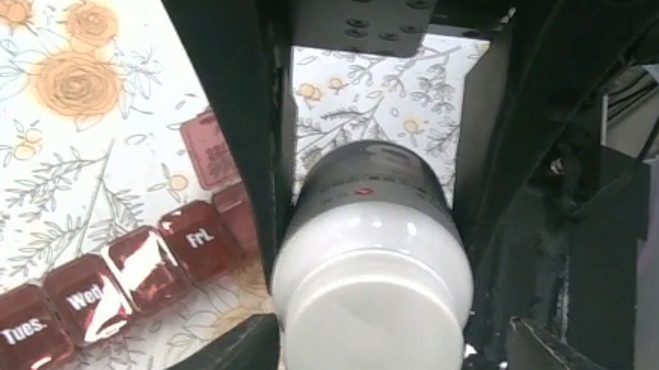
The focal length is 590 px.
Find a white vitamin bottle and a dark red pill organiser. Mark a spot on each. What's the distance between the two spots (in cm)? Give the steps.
White vitamin bottle: pixel (371, 272), depth: about 12.1 cm
Dark red pill organiser: pixel (33, 328), depth: about 26.0 cm
Difference in the image plane: about 15.8 cm
Depth difference = 26.0 - 12.1 = 13.9 cm
Total distance = sqrt(difference in the image plane^2 + depth difference^2) = sqrt(15.8^2 + 13.9^2) = 21.0 cm
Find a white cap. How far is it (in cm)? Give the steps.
Pixel: (371, 328)
Opposite edges: (284, 336), (462, 336)
Span in pixels = 462 - 284 = 178 px
Real span: about 3.8 cm
Distance from the camera = focal length * real span / span in pixels = 590 * 3.8 / 178 = 12.6 cm
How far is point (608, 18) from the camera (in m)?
0.112
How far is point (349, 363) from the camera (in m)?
0.127
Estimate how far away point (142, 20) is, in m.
0.346
